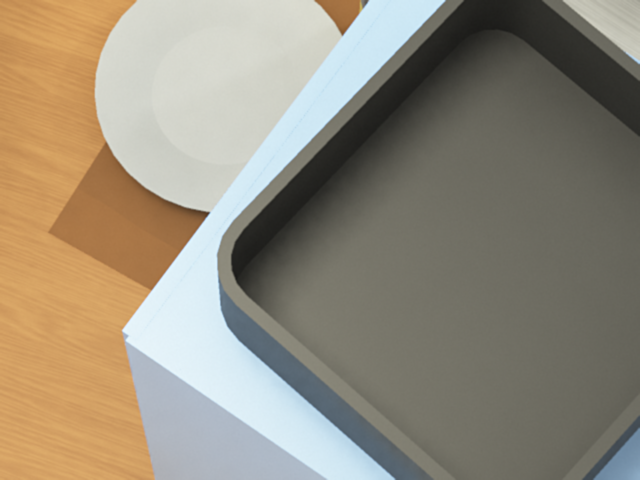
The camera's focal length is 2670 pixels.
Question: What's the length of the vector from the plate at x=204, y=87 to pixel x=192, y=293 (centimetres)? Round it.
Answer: roughly 58 cm

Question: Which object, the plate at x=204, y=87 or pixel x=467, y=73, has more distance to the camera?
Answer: the plate at x=204, y=87

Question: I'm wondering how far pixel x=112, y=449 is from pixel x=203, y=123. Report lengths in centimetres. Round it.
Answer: roughly 27 cm

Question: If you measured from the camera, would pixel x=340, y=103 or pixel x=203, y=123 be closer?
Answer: pixel x=340, y=103

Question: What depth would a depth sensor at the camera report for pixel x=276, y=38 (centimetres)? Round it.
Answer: roughly 214 cm

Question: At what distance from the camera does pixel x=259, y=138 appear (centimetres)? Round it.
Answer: roughly 212 cm

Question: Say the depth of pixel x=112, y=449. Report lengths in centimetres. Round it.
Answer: roughly 205 cm

